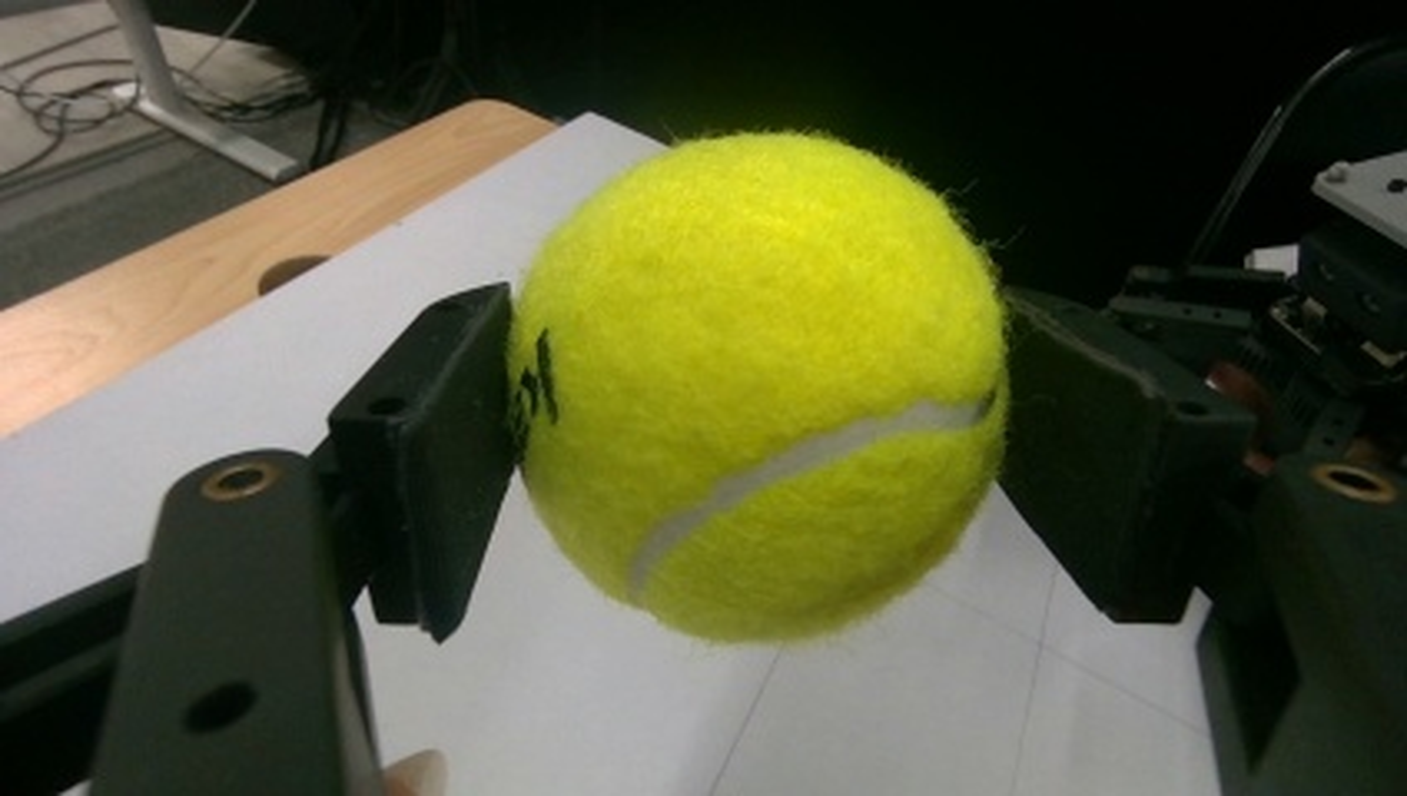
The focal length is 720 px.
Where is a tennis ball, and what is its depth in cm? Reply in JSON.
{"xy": [758, 333], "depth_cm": 7.6}
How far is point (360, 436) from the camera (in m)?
0.075
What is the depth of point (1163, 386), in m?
0.079
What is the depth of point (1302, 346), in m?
0.254
